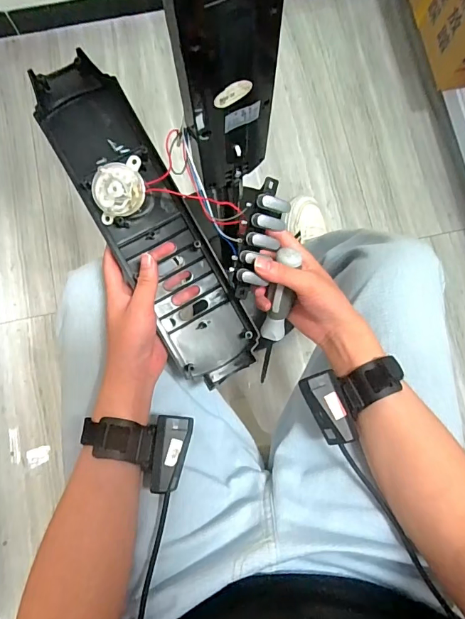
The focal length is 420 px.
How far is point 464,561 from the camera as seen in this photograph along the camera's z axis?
0.326 meters

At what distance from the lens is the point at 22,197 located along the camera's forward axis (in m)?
1.103

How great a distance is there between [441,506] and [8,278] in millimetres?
1040

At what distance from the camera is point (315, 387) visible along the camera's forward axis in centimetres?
40.2

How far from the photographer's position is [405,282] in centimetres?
46.1

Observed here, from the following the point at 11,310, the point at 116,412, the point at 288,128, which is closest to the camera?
the point at 116,412

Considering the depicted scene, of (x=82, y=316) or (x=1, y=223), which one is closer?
(x=82, y=316)

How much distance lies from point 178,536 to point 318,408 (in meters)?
0.179

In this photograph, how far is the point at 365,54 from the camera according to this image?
3.998 ft

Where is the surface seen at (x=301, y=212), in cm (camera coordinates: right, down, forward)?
(15.8, -22.3, 97.2)

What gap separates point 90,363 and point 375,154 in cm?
100.2

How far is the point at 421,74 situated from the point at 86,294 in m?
1.168

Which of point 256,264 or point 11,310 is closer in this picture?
point 256,264

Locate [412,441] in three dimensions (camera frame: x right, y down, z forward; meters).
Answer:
(0.160, 0.118, 0.376)

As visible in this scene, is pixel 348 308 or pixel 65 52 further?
pixel 65 52

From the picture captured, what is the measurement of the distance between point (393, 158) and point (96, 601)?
116.6 centimetres

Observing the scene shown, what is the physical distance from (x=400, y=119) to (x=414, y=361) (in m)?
0.974

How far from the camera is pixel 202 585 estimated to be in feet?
1.201

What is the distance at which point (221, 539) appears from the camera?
15.85 inches

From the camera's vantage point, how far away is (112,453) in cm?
37.4

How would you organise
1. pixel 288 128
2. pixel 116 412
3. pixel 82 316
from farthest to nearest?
1. pixel 288 128
2. pixel 82 316
3. pixel 116 412

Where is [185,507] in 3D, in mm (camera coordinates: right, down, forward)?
(-45, 193, 412)

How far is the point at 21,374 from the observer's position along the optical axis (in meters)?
1.011
